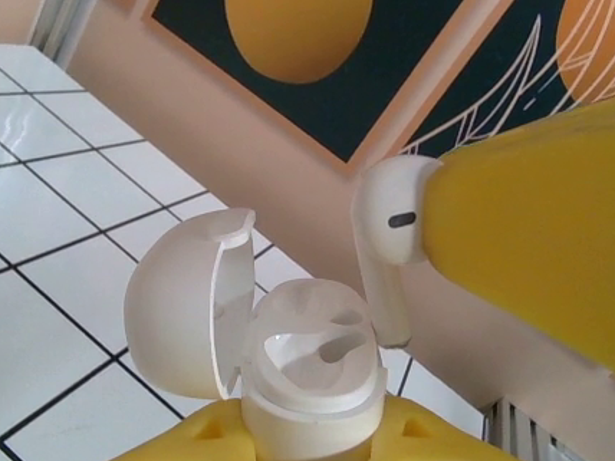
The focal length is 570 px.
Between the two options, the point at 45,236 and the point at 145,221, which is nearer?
the point at 45,236

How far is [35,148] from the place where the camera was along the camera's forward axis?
1.738 ft

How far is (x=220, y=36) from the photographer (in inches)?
26.90

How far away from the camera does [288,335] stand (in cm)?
7.9

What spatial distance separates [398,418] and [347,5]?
617 mm

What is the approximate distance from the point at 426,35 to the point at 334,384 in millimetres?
598

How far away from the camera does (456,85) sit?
2.023ft

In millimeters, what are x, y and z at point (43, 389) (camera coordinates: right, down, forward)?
(-159, 96, 337)

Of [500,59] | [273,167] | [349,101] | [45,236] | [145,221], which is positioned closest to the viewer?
[45,236]

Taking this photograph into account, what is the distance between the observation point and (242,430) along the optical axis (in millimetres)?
77

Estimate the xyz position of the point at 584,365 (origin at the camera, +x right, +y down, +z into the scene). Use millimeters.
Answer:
(313, 153, 646)

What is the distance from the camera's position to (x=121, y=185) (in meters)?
0.565

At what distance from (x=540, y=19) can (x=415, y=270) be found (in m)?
0.301

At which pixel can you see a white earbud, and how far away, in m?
(390,227), 0.078 m

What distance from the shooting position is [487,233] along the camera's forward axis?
0.071 meters

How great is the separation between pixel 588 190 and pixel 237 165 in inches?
26.33

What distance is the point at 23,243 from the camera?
1.390 feet

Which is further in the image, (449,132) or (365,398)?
(449,132)

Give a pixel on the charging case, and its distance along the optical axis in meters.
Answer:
(305, 434), 0.073 meters
